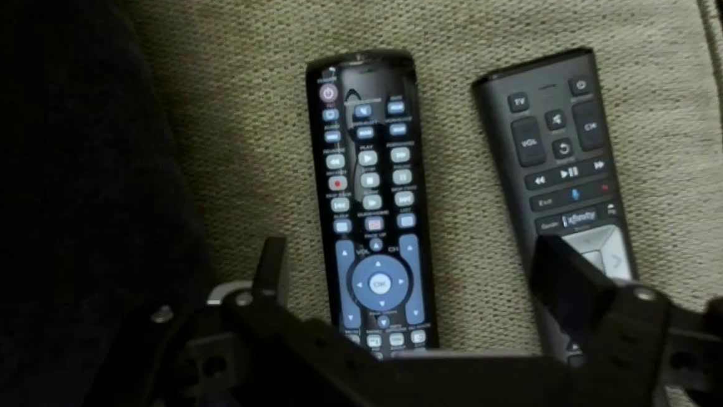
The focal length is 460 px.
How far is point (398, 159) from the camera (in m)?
0.195
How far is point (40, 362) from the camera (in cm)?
11.0
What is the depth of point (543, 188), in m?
0.198
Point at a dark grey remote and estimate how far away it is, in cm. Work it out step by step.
Position in the image: (361, 83)
Opposite edges: (319, 209), (425, 199)
Size in the image = √((425 - 319)² + (209 - 199)²) = 106 px
Actual size ≈ 4.6 cm
Depth = focal length × actual size / size in the image = 460 × 4.6 / 106 = 20.0 cm
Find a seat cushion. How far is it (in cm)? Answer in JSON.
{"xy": [236, 22], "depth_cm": 21.7}
